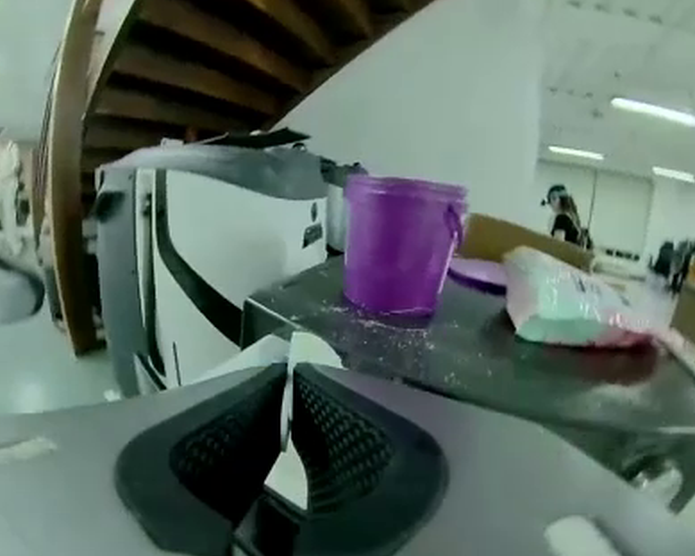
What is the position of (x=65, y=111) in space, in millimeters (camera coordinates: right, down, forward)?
(-1274, -726, 668)

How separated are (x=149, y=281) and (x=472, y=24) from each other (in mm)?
2015

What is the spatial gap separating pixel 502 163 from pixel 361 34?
1131 millimetres

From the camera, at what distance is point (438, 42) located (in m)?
1.225

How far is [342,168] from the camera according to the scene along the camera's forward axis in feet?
3.917

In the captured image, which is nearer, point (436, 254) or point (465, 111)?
point (436, 254)

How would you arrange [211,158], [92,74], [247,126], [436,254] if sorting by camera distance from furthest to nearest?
[247,126] → [92,74] → [211,158] → [436,254]

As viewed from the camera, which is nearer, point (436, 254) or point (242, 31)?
point (436, 254)

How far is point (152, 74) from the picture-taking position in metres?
0.839

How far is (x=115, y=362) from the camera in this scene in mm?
739

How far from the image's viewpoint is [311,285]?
15.88 inches

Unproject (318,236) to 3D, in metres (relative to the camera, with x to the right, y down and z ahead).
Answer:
(-0.083, -0.121, 0.790)

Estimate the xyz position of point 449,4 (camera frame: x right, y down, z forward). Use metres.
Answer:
(0.691, -1.552, 1.098)

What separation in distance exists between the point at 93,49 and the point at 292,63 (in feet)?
3.734

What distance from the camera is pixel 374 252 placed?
32.7cm

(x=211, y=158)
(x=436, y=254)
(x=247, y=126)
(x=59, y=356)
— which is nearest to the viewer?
(x=436, y=254)

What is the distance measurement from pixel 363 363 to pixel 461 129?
163.9 cm

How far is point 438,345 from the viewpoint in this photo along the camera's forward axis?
0.285m

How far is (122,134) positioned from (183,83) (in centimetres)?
51.5

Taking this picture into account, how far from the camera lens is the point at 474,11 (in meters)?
1.088

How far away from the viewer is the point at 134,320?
0.607 meters

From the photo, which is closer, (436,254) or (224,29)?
(436,254)

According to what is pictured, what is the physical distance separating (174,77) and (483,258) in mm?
1702
